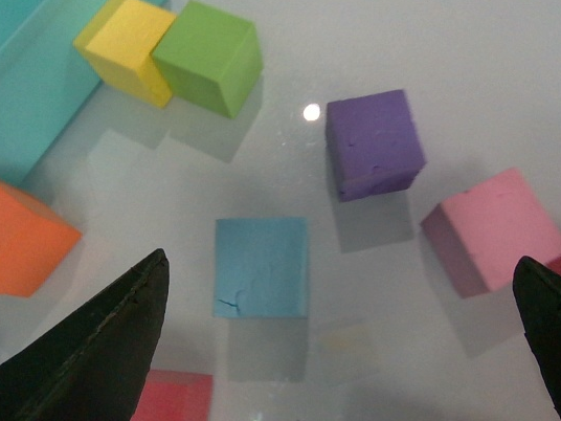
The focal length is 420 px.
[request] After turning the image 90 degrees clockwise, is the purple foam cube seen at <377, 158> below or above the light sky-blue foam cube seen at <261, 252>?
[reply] Below.
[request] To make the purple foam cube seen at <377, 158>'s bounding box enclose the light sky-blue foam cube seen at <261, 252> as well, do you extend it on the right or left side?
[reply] Left.
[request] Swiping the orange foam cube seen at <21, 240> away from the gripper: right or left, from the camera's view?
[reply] Left.
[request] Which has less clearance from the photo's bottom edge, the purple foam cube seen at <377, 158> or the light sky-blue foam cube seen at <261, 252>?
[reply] The light sky-blue foam cube.
